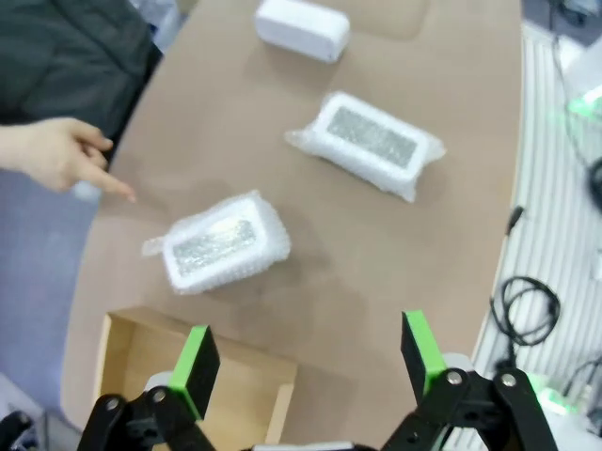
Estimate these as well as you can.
From the camera, how far is the spot at pixel <19, 331>? No need to be exact. Answer in a sentence. Its depth is about 1.4 metres.
Report the depth value at the spot at pixel <549, 23>. No need to be exact. Answer in a sentence. That's 1.4 metres.
How far from the camera would you say the spot at pixel <358, 55> is? No need to be exact. Answer in a sentence. It's roughly 0.5 metres from the lens.
Looking at this photo, what's the depth of the spot at pixel <593, 175>? No need to be exact. Tell me briefly. Close to 0.5 metres.
Estimate the real-world distance between the spot at pixel <19, 331> and the spot at pixel <358, 55>. No need to be exact. Answer in a sentence. That's roughly 2.2 metres.
I need to know which of the spot at pixel <402, 82> and the spot at pixel <11, 186> is farther from the camera. Answer in a sentence. I'd go with the spot at pixel <11, 186>.
Need depth of the spot at pixel <31, 283> from the camera. No need to be exact. Answer in a sentence. It's about 1.5 metres away.
